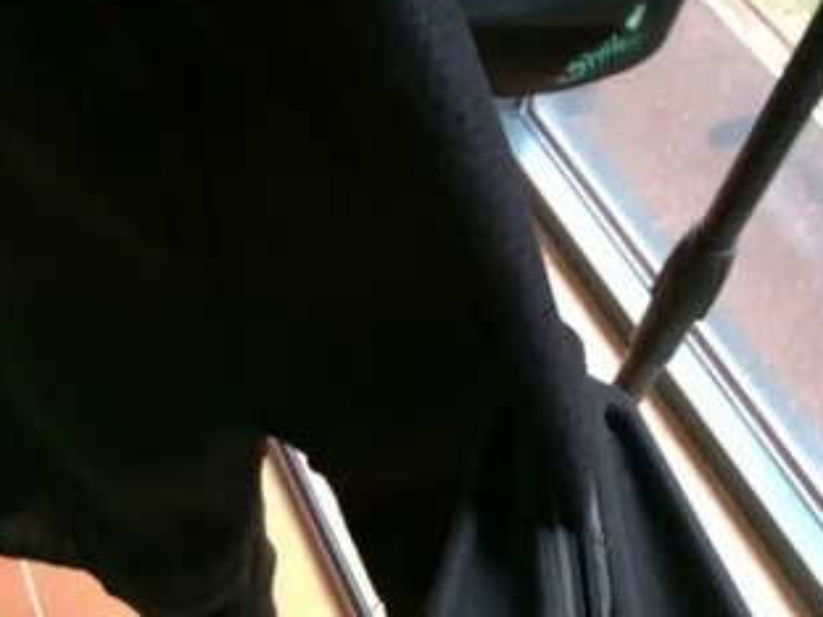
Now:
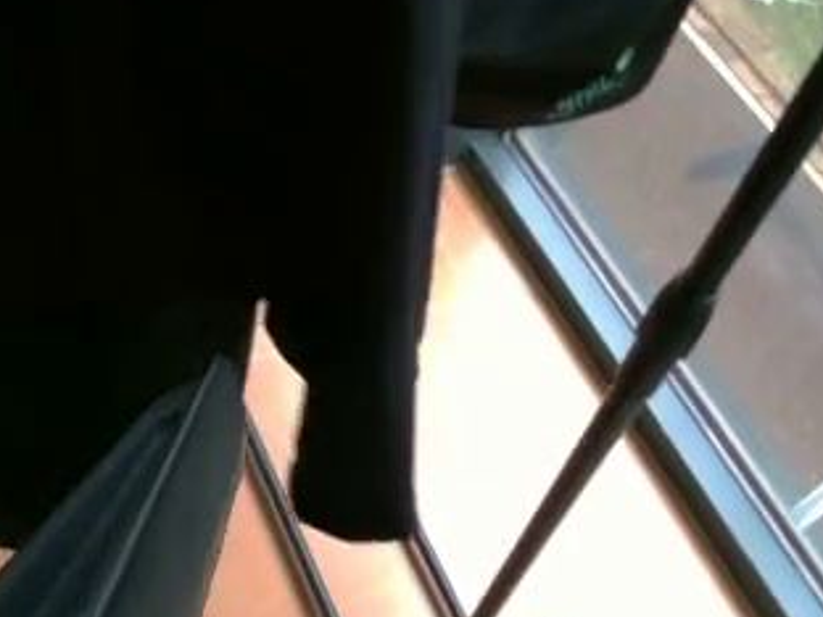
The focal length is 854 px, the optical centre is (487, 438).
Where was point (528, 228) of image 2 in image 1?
[546, 199]
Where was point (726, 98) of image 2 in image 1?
[745, 60]
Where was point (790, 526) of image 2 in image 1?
[820, 492]
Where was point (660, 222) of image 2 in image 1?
[682, 191]
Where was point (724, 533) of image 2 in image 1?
[753, 508]
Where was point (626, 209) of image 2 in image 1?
[646, 179]
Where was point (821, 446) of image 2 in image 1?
out of view
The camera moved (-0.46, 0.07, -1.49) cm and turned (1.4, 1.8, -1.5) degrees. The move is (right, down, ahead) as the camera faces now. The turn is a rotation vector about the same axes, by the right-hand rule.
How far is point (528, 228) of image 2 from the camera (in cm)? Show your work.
Match in image 1: (546, 199)
Lens distortion: small
With the camera's turn undone = (546, 199) rotated by (-1.4, -1.8, 1.5) degrees = (525, 223)
Parallax in y = 223 - 228 = -5 px, too small to triangulate
Depth by eye ~ 145.0 cm
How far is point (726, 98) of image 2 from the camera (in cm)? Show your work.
Match in image 1: (745, 60)
Lens distortion: small
With the camera's turn undone = (745, 60) rotated by (-1.4, -1.8, 1.5) degrees = (723, 94)
Parallax in y = 94 - 98 = -4 px, too small to triangulate
Depth by eye ~ 117.1 cm
